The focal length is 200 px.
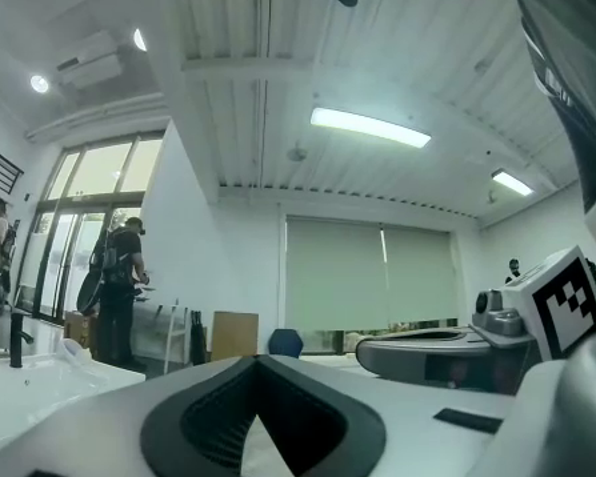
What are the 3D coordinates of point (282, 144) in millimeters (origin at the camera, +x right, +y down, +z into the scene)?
(-159, -1124, 2337)

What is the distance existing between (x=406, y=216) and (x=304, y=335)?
2745mm

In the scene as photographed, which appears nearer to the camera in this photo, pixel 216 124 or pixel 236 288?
pixel 216 124

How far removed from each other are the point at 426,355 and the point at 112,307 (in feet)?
7.644

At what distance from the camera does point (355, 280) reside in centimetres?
322.0

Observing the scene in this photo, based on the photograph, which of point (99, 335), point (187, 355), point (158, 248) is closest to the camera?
point (99, 335)

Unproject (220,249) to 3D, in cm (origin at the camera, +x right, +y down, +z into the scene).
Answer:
(-111.5, 15.3, 277.5)

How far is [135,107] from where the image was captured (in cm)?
298.3

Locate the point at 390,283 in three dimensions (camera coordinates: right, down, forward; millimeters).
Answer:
(1581, 725, 3364)

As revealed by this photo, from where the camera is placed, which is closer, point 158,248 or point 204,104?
point 204,104

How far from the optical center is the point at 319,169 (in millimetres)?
2813

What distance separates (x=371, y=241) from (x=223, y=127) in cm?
284.1

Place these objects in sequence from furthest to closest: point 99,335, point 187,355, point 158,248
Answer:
point 158,248 > point 187,355 > point 99,335

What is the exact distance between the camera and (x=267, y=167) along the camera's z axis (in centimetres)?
270.6

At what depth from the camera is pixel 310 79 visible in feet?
5.146

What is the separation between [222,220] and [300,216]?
1.237 meters

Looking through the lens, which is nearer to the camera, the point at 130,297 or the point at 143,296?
the point at 130,297

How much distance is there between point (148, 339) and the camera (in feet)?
6.469

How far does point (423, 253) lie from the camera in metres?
3.712

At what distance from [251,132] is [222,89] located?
59.4cm

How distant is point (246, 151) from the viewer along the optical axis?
2.380 m

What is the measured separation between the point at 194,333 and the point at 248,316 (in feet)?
2.580

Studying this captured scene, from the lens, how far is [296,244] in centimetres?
314.3
